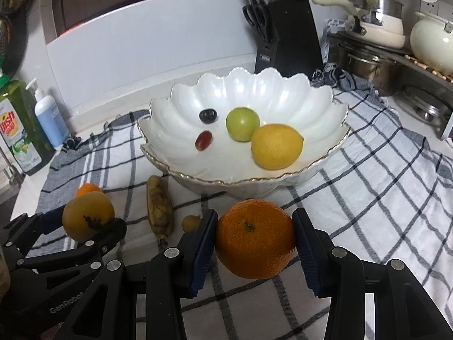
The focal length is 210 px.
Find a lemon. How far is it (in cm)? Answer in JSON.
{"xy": [276, 143], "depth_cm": 22.8}
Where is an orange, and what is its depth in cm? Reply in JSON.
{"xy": [256, 242], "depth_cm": 9.4}
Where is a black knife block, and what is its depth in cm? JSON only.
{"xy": [293, 51], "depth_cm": 40.4}
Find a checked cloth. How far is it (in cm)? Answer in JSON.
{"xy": [388, 197], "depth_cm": 22.4}
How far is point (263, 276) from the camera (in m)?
0.10
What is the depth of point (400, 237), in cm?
18.1
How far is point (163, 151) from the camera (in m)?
0.24
